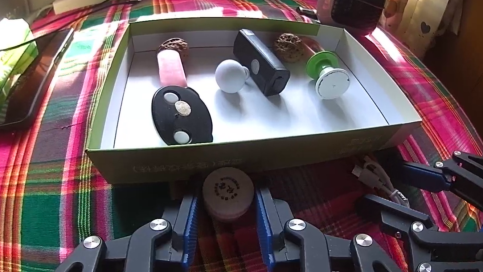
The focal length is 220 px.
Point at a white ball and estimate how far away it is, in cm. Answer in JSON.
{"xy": [231, 75], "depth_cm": 16.4}
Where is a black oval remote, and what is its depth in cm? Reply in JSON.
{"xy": [181, 116], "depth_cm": 13.2}
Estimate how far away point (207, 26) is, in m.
0.200
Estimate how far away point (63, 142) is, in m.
0.135
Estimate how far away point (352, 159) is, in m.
0.150
